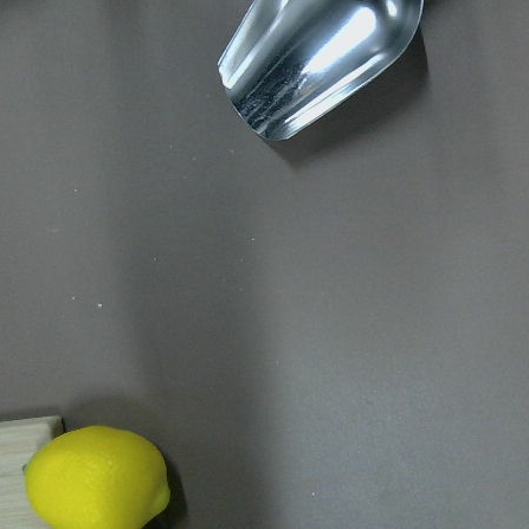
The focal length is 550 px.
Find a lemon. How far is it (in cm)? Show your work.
Pixel: (98, 476)
Endpoints: (25, 477), (166, 477)
Span in pixels = 166 - 25 = 141 px
True span: about 8.4 cm
Depth = focal length * true span / span in pixels = 550 * 8.4 / 141 = 32.8 cm
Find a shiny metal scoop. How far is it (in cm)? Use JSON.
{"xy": [328, 25], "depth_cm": 35.2}
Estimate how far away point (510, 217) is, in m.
0.373
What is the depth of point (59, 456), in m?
0.337
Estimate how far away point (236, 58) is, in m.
0.359
